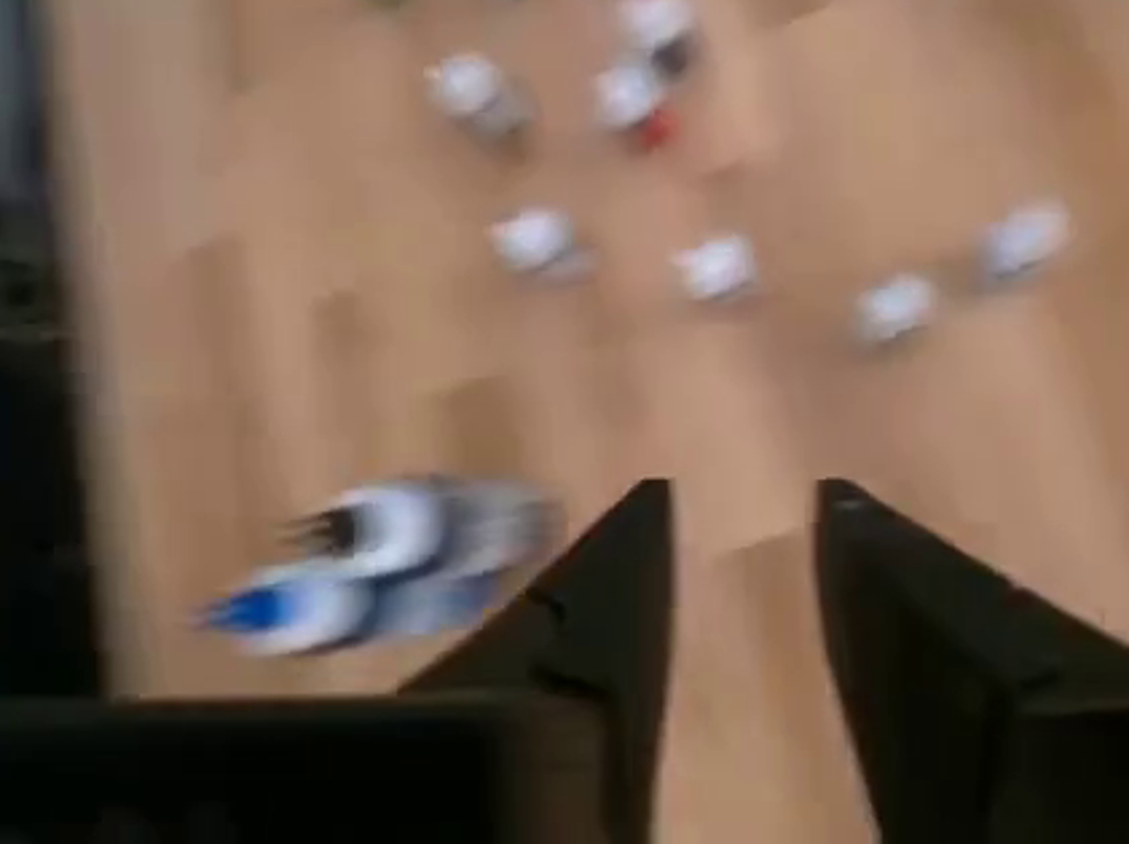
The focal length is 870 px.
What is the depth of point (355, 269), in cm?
39.4
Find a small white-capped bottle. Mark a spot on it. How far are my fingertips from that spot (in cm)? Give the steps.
Where the fingertips would meet: pixel (744, 512), depth ≈ 10.9 cm
Small white-capped bottle: pixel (473, 92), depth ≈ 35.0 cm
Forward = object depth - fingertip depth = 35.0 - 10.9 = 24.1 cm
Right of the fingertips ≈ -8.6 cm
Down from the fingertips ≈ -12.9 cm
Straight-line distance = √(forward² + right² + down²) = √(24.1² + (-8.6)² + (-12.9)²) = 28.7 cm
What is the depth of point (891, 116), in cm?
32.4
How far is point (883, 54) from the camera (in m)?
0.33
